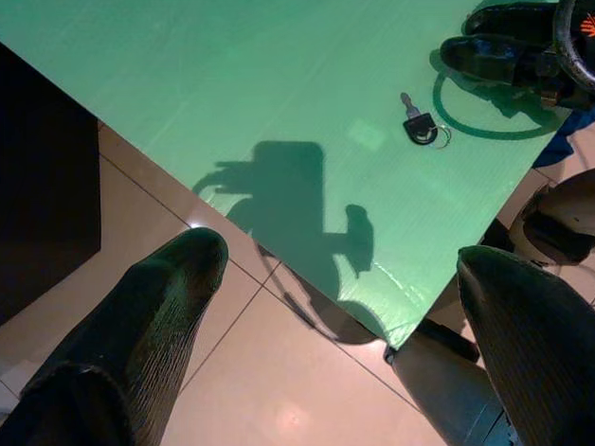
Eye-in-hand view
depth of point <440, 74>
Tell me briefly.
In this image, the depth of point <440, 74> is roughly 26.2 cm.
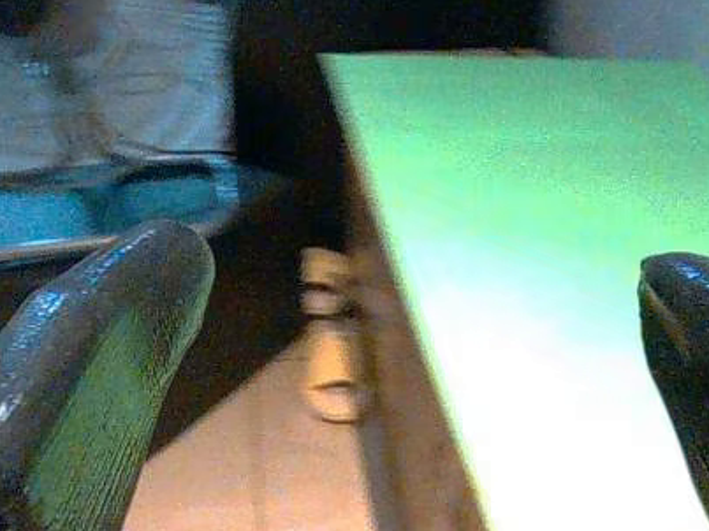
depth of point <185, 343>
Tell me briefly.
In this image, the depth of point <185, 343> is roughly 10.0 cm.
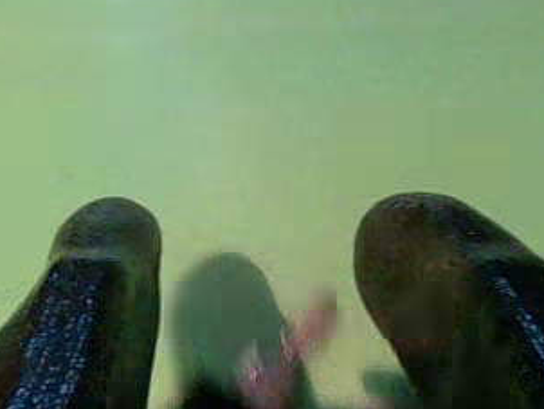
depth of point <179, 346>
Tell me briefly.
In this image, the depth of point <179, 346> is roughly 10.8 cm.
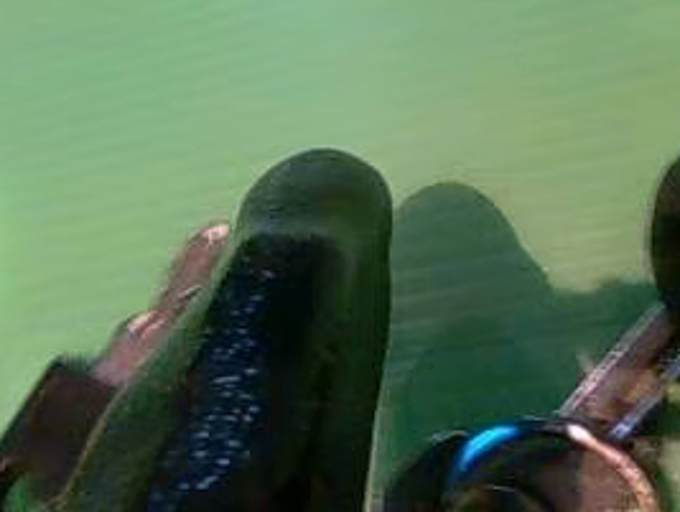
depth of point <75, 510>
Tell me briefly.
In this image, the depth of point <75, 510> is roughly 6.6 cm.
